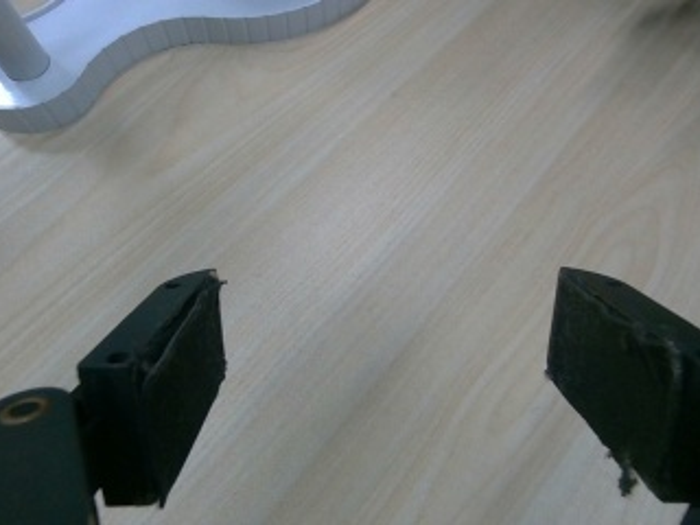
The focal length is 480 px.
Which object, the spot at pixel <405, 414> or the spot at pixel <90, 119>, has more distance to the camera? spot at pixel <90, 119>
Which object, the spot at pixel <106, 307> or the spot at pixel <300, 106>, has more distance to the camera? spot at pixel <300, 106>
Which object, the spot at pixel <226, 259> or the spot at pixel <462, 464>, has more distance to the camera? spot at pixel <226, 259>
